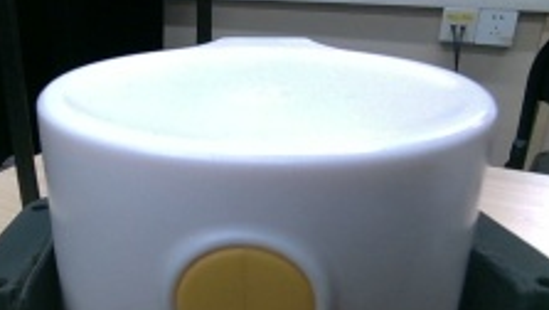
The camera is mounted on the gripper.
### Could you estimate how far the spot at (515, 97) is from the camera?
roughly 147.1 cm

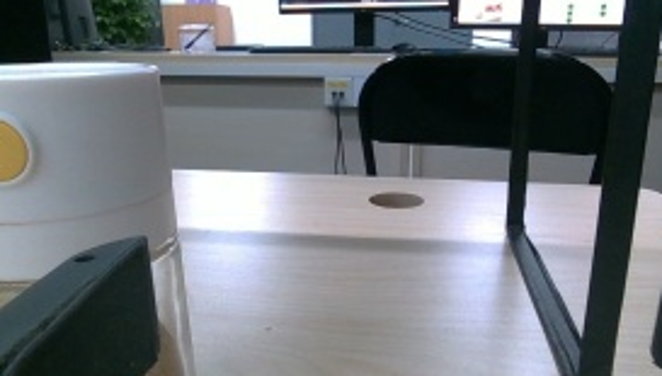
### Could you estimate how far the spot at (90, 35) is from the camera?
roughly 193.4 cm

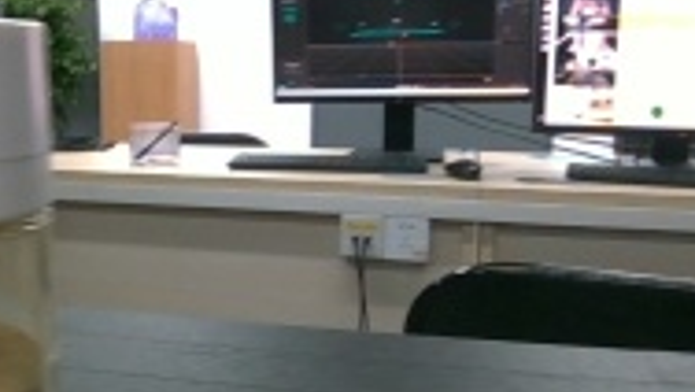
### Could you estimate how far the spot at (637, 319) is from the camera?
roughly 85.1 cm

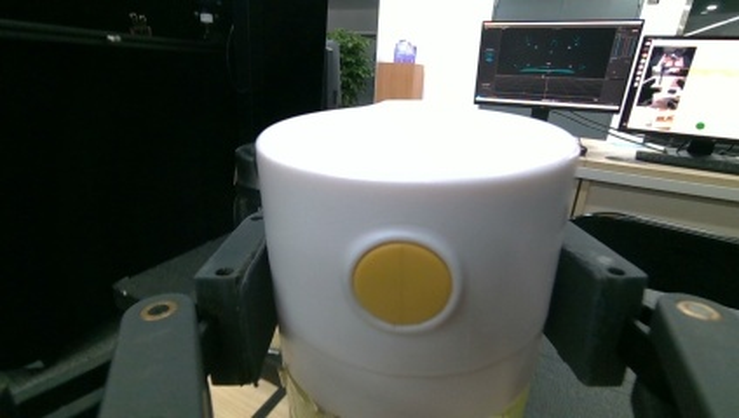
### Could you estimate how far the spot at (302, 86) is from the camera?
roughly 138.5 cm

